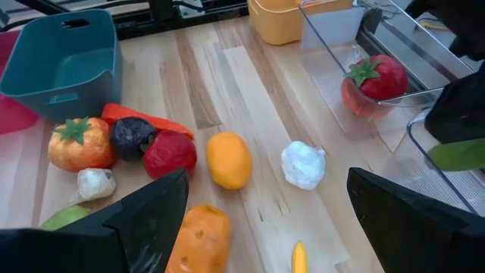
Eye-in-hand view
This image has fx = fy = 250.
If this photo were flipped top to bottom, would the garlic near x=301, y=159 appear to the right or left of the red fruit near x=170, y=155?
Right.
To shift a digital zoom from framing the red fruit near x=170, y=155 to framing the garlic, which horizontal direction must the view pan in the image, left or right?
Right.
